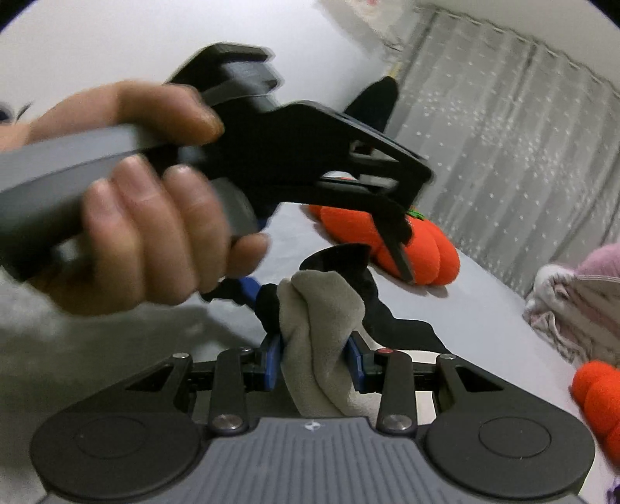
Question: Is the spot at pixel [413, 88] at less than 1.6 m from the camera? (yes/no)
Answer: No

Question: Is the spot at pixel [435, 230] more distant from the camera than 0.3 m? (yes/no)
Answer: Yes

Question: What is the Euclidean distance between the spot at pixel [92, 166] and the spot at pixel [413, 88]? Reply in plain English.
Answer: The spot at pixel [92, 166] and the spot at pixel [413, 88] are 2.934 m apart.

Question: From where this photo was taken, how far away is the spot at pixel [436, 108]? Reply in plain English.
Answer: Along the camera's viewing axis, the spot at pixel [436, 108] is 2.150 m out.

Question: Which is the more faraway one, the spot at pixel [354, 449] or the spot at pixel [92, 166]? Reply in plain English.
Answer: In terms of distance to the camera, between the spot at pixel [354, 449] and the spot at pixel [92, 166] the larger belongs to the spot at pixel [92, 166].

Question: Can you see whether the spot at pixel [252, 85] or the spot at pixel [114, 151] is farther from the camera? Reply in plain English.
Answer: Out of the spot at pixel [252, 85] and the spot at pixel [114, 151], the one further from the camera is the spot at pixel [252, 85].

